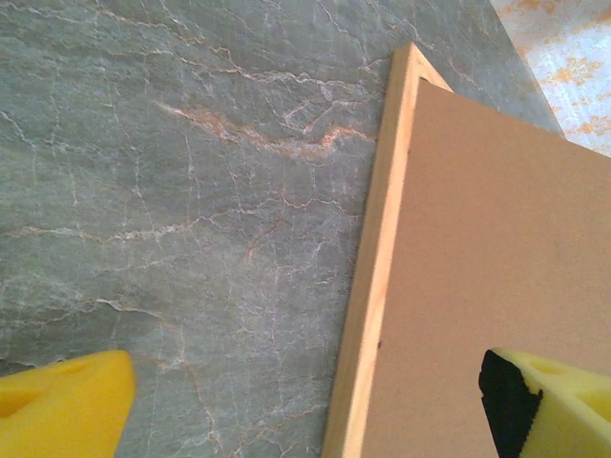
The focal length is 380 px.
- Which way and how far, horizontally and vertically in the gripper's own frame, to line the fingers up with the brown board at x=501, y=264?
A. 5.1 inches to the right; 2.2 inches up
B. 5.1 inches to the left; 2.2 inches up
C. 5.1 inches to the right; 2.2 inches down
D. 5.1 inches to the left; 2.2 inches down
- C. 5.1 inches to the right; 2.2 inches down
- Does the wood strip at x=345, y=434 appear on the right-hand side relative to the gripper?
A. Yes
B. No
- A. Yes
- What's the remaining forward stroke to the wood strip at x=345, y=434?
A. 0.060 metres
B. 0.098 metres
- A. 0.060 metres
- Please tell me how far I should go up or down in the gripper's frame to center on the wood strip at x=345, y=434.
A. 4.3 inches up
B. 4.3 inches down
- B. 4.3 inches down
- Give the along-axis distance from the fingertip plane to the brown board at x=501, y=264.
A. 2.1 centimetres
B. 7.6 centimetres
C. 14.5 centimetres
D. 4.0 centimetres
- C. 14.5 centimetres
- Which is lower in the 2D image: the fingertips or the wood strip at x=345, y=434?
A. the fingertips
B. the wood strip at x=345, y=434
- B. the wood strip at x=345, y=434
